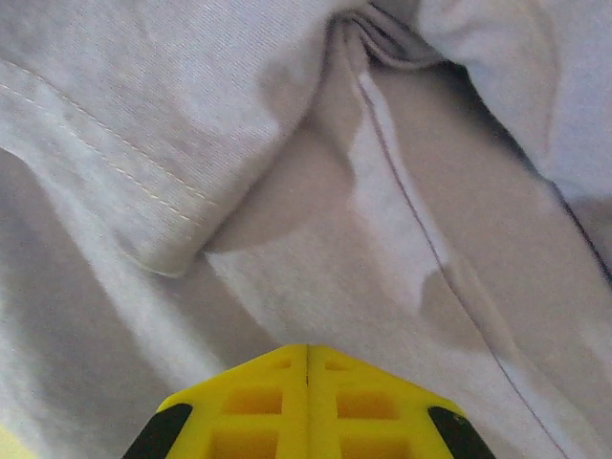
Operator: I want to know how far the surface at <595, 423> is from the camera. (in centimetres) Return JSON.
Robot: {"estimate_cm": 13.2}
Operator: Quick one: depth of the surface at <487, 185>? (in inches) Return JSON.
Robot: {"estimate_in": 4.9}
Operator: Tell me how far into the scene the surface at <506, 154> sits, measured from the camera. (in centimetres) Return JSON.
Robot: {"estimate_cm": 12.4}
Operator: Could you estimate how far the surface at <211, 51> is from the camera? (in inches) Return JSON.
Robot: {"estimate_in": 3.7}
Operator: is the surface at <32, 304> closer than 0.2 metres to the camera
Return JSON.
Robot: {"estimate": true}
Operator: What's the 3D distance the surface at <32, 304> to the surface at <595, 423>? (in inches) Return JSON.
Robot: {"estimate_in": 7.4}
